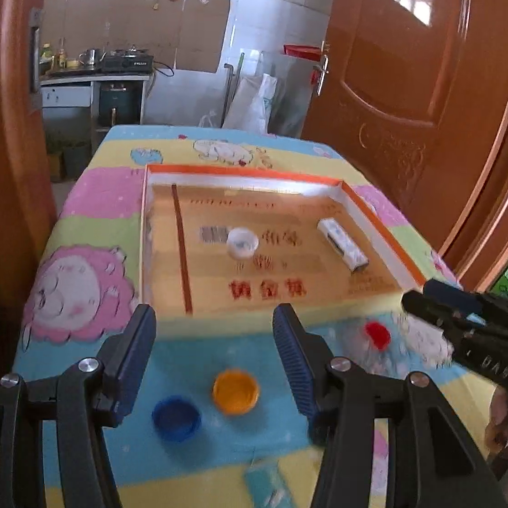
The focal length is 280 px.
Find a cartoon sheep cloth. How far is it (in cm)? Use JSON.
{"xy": [82, 294], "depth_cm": 20.9}
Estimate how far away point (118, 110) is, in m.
1.584
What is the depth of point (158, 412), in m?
0.143
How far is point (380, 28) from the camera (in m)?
0.604
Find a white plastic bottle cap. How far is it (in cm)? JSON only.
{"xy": [242, 243], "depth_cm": 27.1}
